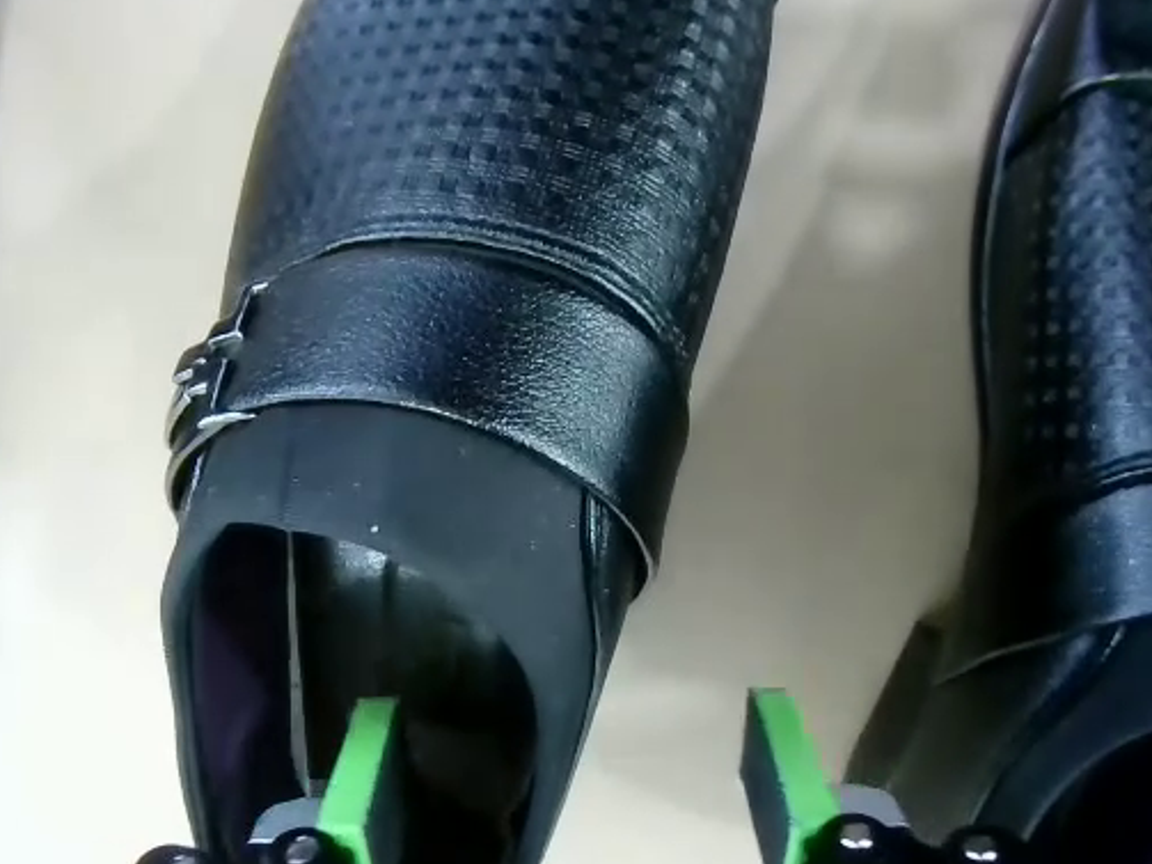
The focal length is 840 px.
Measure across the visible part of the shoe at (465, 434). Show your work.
Actual size ≈ 7.5 cm
Edges: (182, 366), (672, 484)
Size in the image = √((672 − 182)² + (484 − 366)²) = 504 px
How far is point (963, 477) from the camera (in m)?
0.185
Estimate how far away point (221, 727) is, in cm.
13.0
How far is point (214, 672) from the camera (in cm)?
12.6
